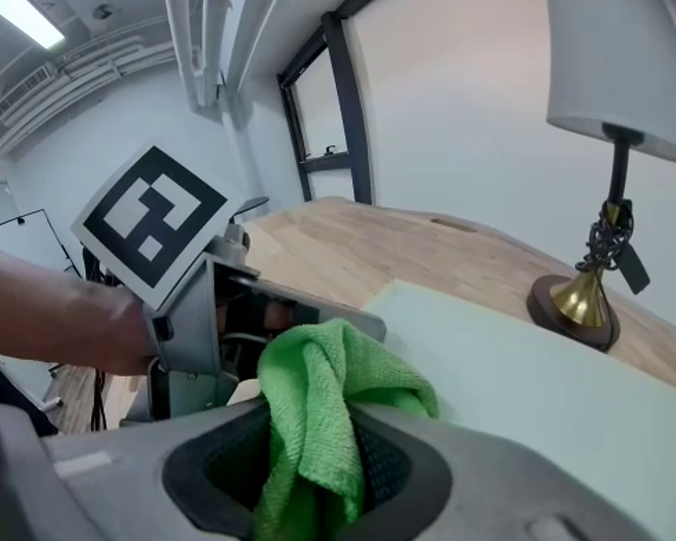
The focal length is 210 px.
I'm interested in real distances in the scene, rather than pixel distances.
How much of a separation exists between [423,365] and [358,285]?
0.644 ft

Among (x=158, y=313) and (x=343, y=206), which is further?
(x=343, y=206)

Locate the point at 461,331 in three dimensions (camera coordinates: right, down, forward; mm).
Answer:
(93, 43, 142)

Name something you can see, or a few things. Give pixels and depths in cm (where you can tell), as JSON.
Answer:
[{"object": "board", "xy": [539, 386]}, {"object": "bright green cloth", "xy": [318, 455], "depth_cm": 6.4}]

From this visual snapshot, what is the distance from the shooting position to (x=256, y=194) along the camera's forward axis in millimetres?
2426

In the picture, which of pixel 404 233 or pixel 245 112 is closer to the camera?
pixel 404 233

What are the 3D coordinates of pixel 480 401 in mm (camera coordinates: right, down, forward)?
(83, 71, 94)

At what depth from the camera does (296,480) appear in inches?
2.38

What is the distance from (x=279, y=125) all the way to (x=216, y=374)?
7.099 ft

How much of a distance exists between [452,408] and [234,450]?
4.34 inches

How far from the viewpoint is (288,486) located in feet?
0.19

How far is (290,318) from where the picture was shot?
106mm

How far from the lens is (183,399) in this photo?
8.1cm

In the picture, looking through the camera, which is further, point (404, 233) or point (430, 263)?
point (404, 233)

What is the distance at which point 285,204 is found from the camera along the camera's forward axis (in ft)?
6.63

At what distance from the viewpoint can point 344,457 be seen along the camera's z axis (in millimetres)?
63

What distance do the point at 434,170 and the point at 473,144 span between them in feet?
0.71

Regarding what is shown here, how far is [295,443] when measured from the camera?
0.07 m
